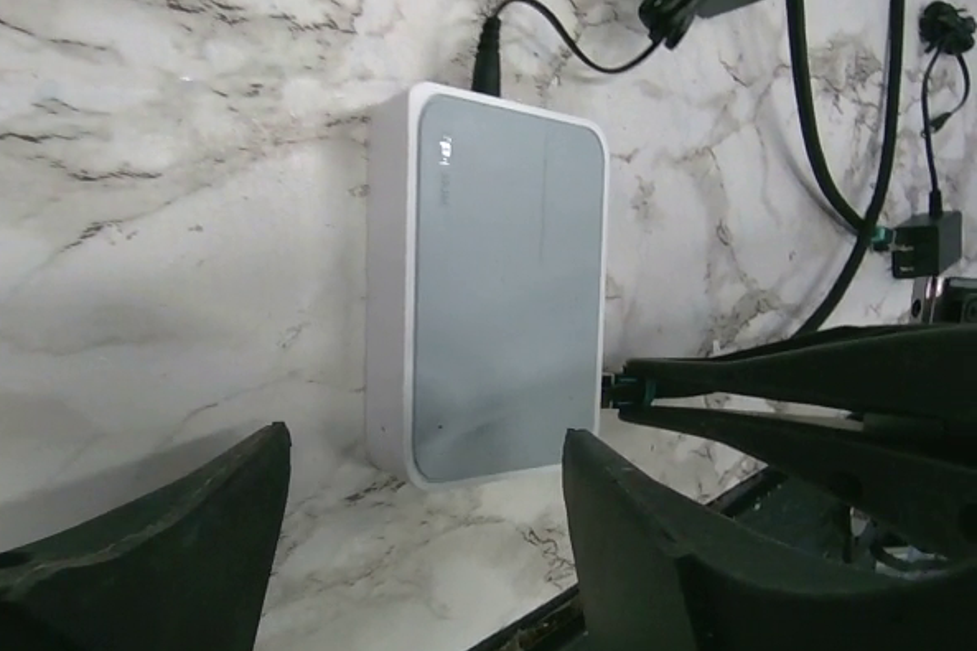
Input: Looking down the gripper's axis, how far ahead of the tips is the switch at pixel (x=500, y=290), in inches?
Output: 1.9 inches
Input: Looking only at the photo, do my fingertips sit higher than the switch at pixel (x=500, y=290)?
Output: No
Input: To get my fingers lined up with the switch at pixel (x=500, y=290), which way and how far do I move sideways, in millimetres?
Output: Right by 19 millimetres
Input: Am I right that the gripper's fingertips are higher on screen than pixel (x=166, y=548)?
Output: Yes
